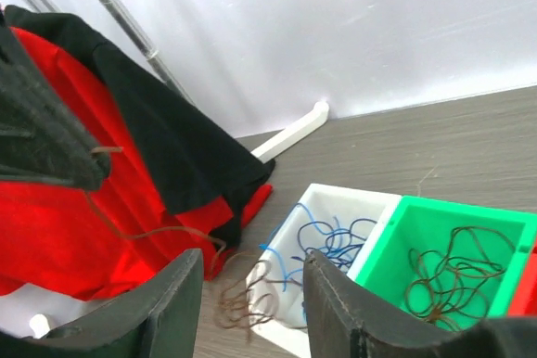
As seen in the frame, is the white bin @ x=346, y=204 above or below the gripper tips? above
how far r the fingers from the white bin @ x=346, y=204 0.325 m
